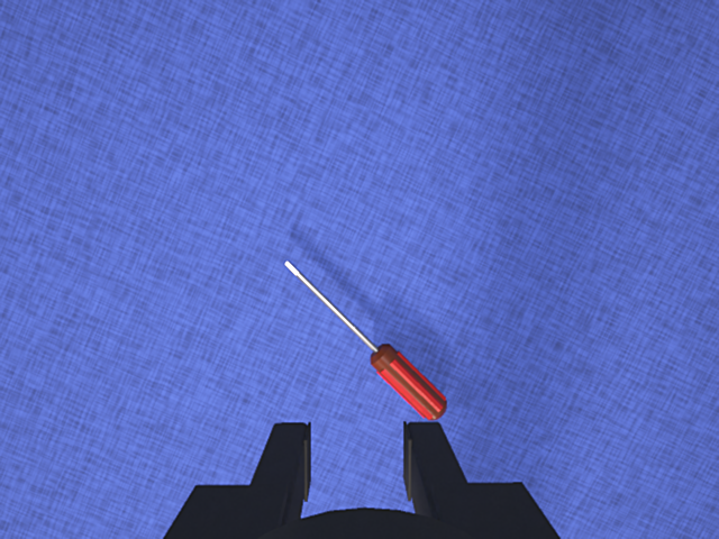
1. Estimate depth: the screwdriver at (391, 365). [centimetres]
30.8 centimetres
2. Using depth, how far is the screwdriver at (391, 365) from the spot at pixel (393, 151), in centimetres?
13.5 centimetres
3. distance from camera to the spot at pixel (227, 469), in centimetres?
33.2 centimetres
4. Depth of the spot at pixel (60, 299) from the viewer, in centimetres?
31.8 centimetres
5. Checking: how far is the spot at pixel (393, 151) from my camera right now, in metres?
0.313 metres
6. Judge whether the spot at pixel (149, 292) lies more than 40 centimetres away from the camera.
no
